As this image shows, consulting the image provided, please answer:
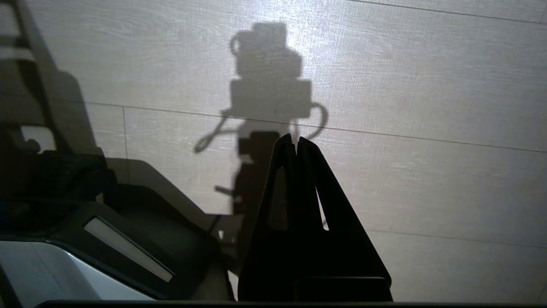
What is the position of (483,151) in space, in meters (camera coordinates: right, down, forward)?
(0.366, -0.006, 0.476)

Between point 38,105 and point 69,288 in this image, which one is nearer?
point 69,288

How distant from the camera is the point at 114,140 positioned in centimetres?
47.7

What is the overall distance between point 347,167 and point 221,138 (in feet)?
0.74

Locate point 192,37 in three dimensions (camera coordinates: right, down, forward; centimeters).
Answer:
(-12.6, -17.8, 41.9)

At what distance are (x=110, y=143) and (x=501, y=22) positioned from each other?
2.145ft

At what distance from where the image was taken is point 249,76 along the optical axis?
43.8cm

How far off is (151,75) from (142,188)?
20.7 cm

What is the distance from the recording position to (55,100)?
1.487 feet

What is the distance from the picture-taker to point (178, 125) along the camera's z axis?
18.41 inches

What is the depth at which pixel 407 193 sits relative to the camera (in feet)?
1.66

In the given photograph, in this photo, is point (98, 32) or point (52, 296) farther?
point (98, 32)

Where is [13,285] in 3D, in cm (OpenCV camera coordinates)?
(-26.2, 13.2, 27.5)

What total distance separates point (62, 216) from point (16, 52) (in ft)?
1.04

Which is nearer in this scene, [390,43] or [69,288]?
[69,288]

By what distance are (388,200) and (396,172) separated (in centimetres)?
5.8

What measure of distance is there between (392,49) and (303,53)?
13.7cm

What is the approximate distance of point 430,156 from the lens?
0.48 metres

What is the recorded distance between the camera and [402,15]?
0.41 metres

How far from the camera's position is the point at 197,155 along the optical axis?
485mm

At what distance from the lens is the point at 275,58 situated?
1.405 ft
